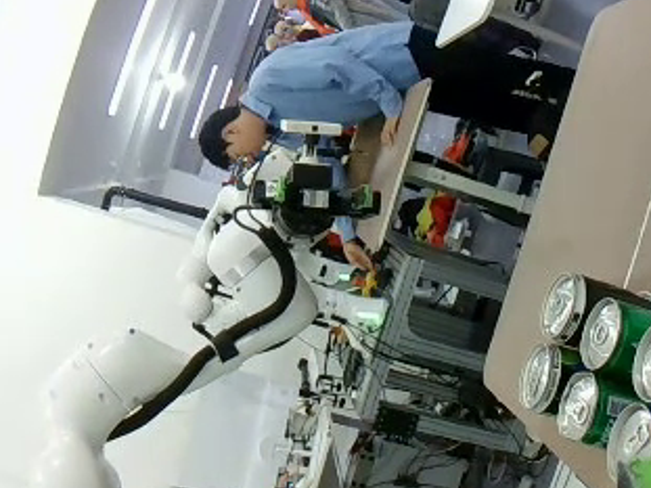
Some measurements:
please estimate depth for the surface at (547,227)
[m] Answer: 1.32 metres
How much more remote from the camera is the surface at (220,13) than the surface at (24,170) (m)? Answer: 1.25 metres
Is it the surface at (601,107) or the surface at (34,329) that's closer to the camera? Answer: The surface at (601,107)
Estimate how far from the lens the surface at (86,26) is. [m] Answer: 4.10 metres
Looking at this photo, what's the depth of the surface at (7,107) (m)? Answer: 4.12 metres
